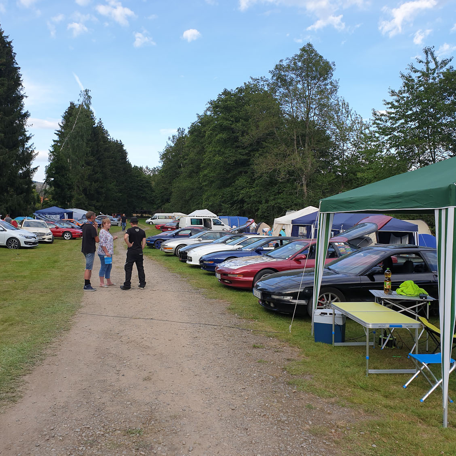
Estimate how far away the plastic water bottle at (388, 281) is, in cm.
610.9
